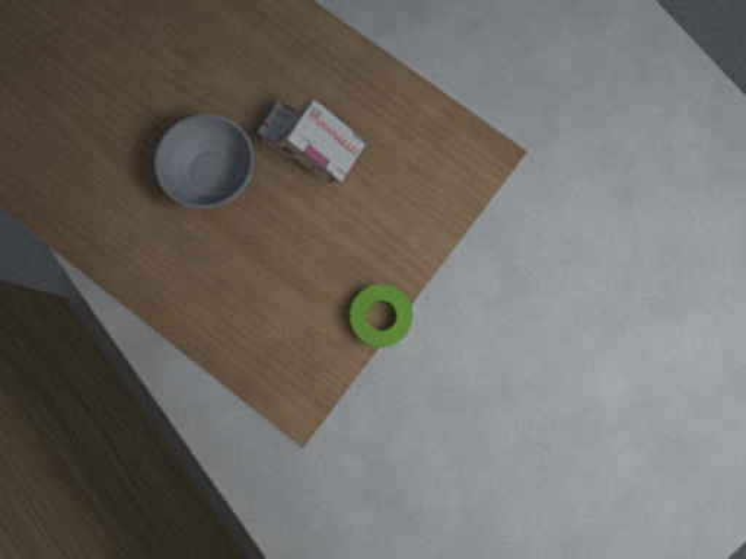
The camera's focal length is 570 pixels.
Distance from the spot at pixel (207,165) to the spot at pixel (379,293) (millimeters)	239 millimeters
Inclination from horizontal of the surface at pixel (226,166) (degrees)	1°
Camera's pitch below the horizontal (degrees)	80°
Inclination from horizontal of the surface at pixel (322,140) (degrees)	30°
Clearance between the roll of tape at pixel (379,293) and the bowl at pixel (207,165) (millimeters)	162 millimeters
